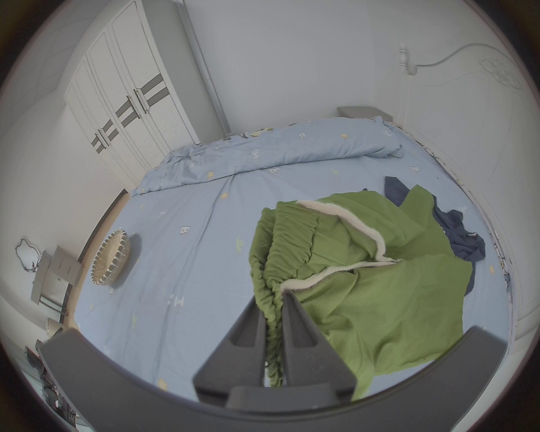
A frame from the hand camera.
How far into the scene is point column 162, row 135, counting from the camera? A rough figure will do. Roughly 39 inches
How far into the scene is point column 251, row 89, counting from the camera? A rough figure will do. Roughly 43 inches
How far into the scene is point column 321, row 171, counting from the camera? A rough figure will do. Roughly 21 inches
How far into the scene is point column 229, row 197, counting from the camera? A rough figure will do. Roughly 21 inches
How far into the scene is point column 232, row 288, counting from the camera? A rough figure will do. Roughly 13 inches
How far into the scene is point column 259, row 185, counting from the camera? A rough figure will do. Roughly 21 inches
